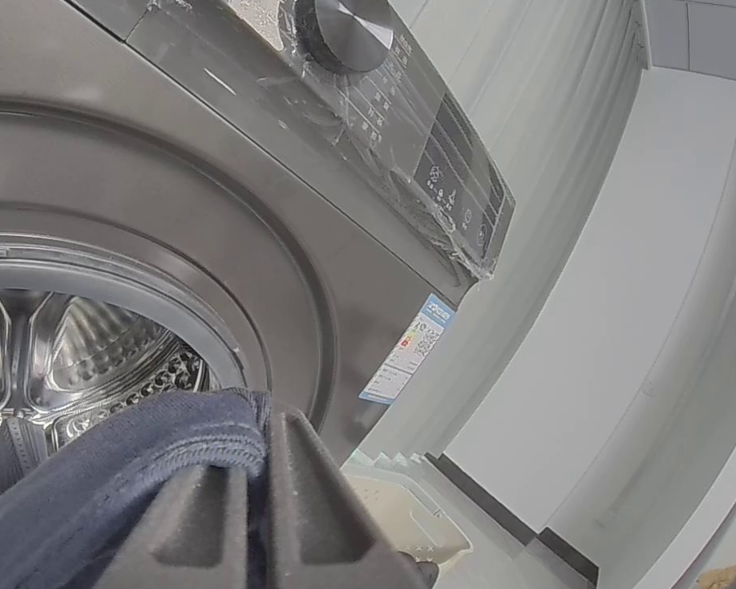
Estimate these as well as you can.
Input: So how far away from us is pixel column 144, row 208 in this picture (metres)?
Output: 0.182
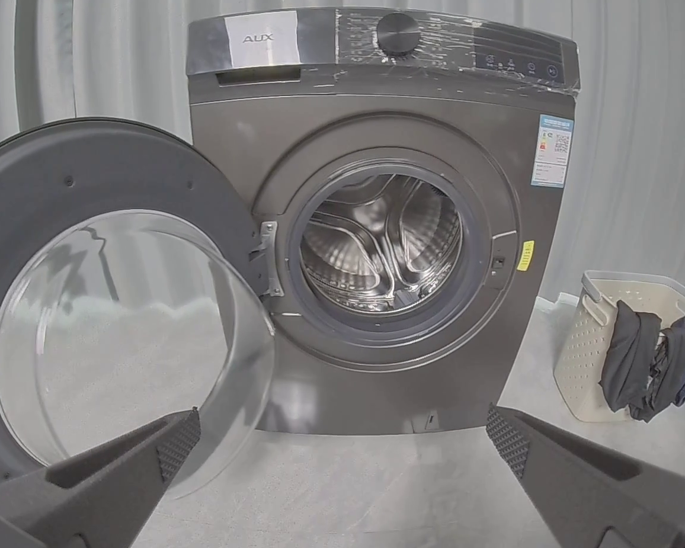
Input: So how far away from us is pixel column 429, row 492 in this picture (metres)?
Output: 0.569
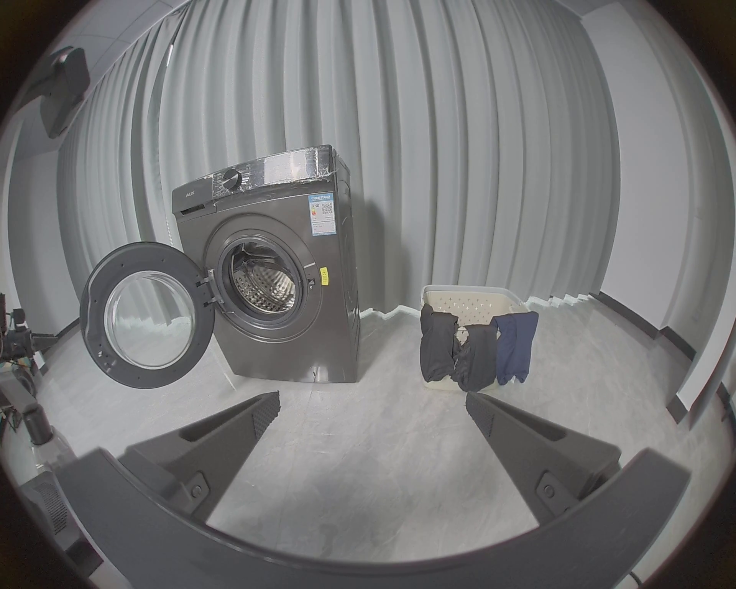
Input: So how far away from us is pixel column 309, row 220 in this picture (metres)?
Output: 0.515
